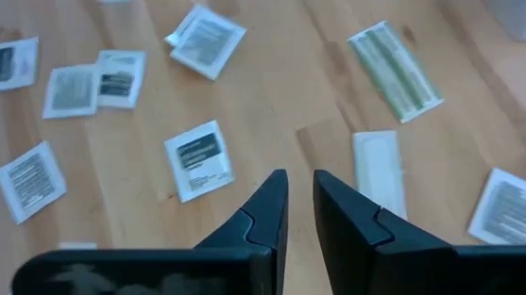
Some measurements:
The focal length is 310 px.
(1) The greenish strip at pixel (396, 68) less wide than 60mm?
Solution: yes
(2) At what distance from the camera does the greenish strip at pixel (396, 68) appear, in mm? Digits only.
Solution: 264
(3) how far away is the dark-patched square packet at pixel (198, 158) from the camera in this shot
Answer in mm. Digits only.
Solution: 263
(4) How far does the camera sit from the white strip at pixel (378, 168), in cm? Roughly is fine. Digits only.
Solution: 25
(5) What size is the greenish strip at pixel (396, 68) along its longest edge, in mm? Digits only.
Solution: 88
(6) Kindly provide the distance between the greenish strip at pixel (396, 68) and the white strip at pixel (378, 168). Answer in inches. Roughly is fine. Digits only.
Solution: 3
